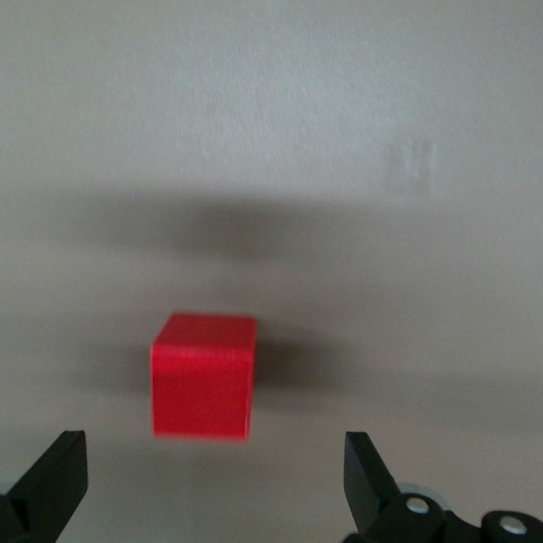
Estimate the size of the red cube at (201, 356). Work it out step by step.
Real size ≈ 6.7 cm
Edges: (198, 438), (204, 313)
Size in pixels = √((204 - 198)² + (438 - 313)²) = 125 px
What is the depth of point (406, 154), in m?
0.226
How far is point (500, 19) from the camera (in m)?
0.208
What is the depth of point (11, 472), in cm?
28.9
